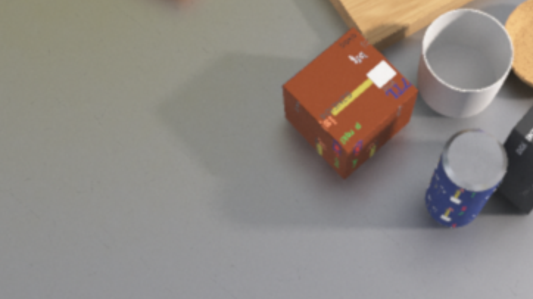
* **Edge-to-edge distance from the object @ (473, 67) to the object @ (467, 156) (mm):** 55 mm
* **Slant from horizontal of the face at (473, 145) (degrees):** 0 deg
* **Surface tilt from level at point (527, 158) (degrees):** 90 deg
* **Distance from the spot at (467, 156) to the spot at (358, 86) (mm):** 128 mm
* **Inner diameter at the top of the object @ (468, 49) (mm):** 82 mm
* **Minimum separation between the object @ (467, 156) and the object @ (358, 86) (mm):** 57 mm
